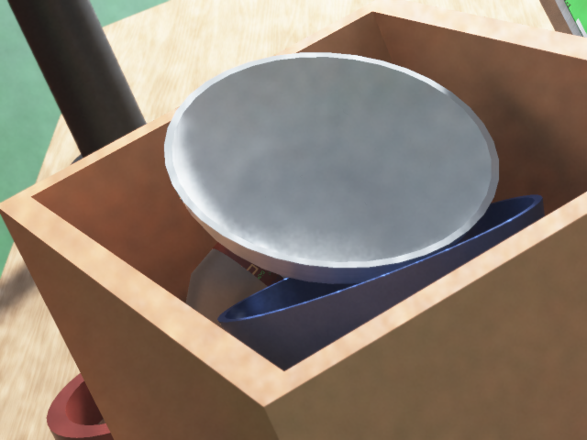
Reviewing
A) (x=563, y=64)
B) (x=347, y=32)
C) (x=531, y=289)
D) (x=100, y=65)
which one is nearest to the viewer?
(x=531, y=289)

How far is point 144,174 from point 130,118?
1.459ft

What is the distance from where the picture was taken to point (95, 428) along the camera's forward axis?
92.5cm

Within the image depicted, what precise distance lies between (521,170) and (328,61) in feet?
0.303

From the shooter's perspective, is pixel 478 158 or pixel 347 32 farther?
pixel 347 32

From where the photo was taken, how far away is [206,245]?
0.834 metres

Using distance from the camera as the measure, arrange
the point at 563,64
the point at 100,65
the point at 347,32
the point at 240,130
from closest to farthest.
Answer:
the point at 563,64 < the point at 240,130 < the point at 347,32 < the point at 100,65

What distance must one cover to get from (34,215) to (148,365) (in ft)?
0.416

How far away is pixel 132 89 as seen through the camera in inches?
60.28

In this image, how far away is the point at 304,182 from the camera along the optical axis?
759 mm

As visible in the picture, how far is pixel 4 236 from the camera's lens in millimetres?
3849

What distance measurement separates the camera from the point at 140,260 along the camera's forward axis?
0.823 meters

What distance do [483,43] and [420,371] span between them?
234mm

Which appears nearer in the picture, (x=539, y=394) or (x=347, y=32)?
(x=539, y=394)

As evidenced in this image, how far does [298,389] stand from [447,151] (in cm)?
23.5

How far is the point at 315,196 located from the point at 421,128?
0.172ft

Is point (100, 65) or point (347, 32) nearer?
point (347, 32)

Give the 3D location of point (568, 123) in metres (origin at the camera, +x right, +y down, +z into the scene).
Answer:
(0.105, -0.037, 0.723)

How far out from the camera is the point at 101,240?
81.4 centimetres

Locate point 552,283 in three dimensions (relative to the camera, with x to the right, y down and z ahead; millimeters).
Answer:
(78, 19, 567)

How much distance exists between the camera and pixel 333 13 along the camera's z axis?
149.9 cm

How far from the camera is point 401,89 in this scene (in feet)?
2.522

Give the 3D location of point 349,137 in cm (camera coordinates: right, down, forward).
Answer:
(2.3, -3.4, 77.3)
